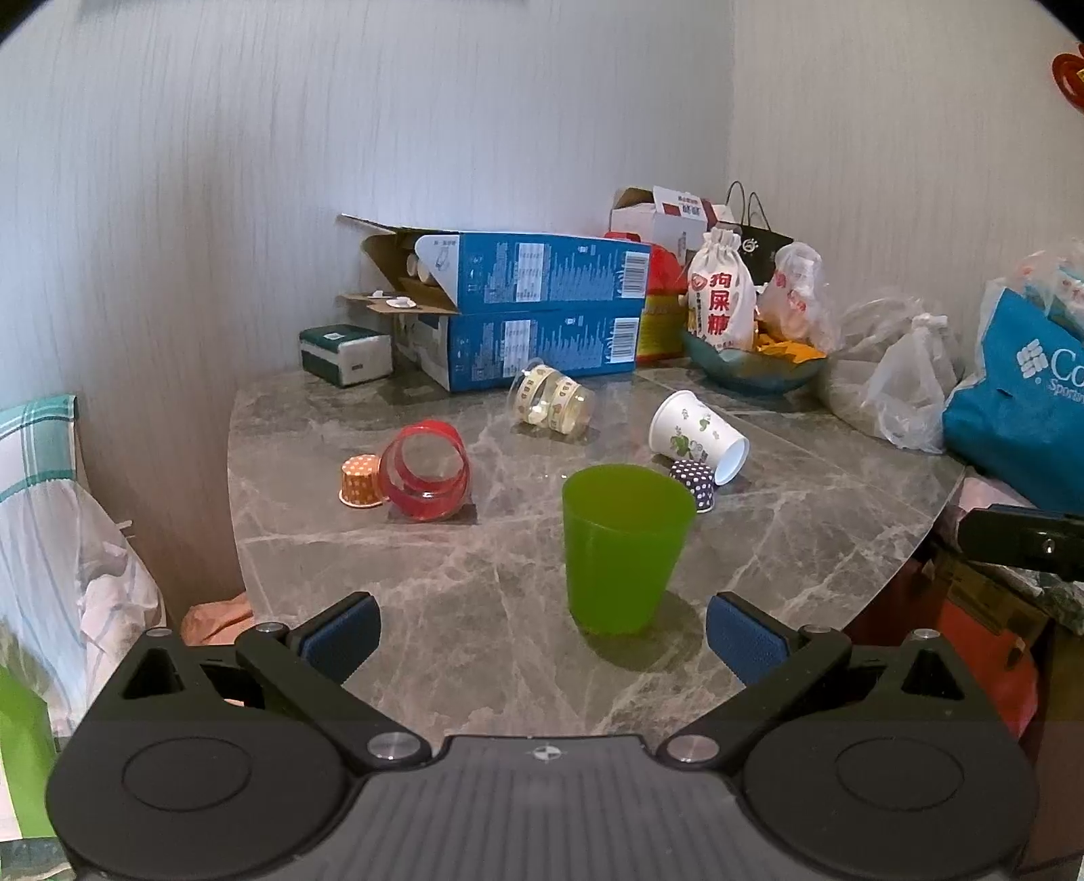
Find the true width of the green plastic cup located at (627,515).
0.061 m

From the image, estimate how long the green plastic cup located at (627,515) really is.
0.098 m

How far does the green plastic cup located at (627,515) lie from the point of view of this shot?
0.282 m

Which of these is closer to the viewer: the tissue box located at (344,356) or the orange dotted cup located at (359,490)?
the orange dotted cup

